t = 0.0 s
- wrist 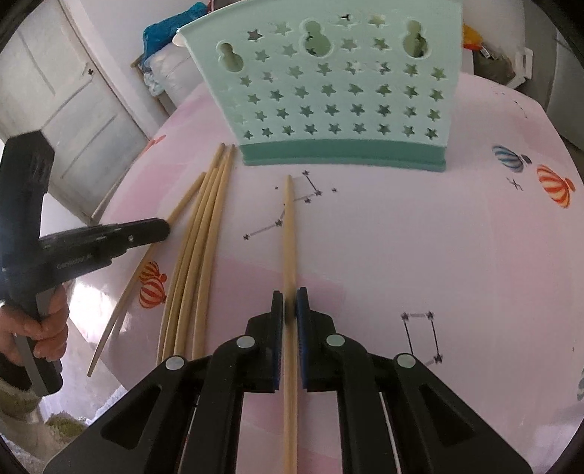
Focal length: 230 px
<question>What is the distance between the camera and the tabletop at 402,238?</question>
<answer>about 137 mm</answer>
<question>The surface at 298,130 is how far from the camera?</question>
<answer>about 167 mm</answer>
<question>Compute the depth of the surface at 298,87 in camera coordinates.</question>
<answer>about 133 mm</answer>
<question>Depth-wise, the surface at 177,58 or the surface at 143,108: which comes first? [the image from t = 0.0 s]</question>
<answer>the surface at 177,58</answer>
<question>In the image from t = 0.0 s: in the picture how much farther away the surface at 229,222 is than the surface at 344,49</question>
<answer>about 78 mm</answer>
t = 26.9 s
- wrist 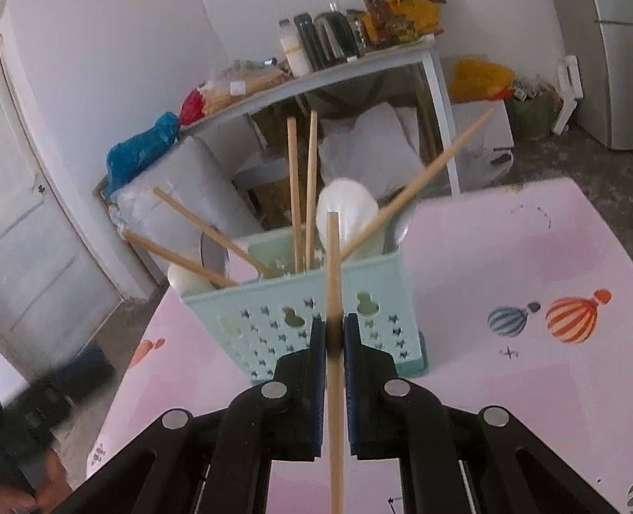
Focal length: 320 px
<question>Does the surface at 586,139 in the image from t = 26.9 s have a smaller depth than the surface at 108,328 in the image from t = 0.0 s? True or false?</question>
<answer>false</answer>
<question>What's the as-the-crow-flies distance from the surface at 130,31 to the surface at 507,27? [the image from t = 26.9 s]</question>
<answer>about 2439 mm</answer>
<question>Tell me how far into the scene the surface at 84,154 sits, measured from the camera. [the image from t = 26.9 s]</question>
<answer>about 1320 mm</answer>
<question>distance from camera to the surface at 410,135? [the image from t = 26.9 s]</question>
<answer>about 1486 mm</answer>
